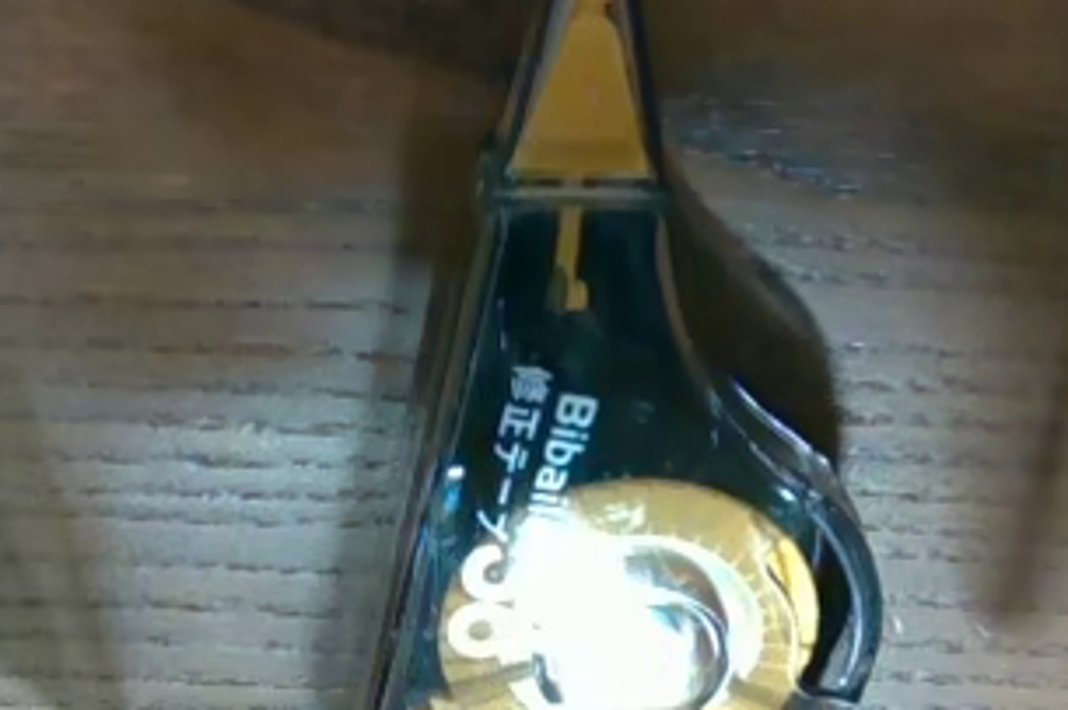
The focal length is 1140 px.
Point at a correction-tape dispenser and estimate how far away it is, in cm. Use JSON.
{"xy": [593, 582], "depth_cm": 7.9}
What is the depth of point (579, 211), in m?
0.068
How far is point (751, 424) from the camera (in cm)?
7.7
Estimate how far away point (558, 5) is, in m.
0.064
